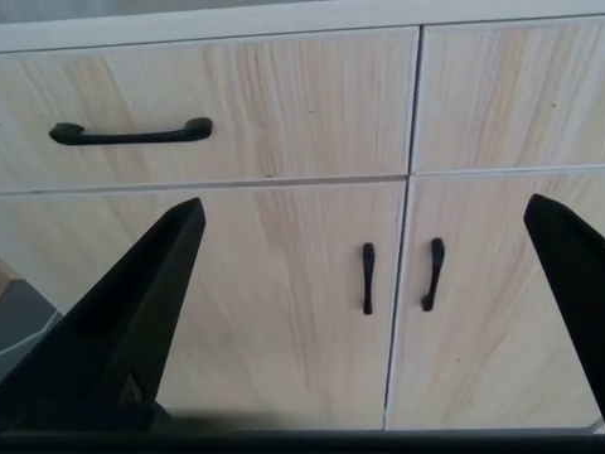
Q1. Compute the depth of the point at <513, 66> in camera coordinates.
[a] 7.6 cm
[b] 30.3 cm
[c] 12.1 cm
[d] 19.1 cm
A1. [b]

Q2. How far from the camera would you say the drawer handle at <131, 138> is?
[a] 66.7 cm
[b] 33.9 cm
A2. [b]

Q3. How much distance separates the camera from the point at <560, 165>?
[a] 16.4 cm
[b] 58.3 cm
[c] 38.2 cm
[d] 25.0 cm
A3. [c]

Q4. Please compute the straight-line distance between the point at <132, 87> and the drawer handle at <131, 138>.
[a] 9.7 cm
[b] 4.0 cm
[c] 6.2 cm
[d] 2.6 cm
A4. [b]

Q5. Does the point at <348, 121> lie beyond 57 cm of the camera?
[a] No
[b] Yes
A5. [a]

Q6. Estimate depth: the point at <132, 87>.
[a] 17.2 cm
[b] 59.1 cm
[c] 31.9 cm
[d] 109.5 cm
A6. [c]

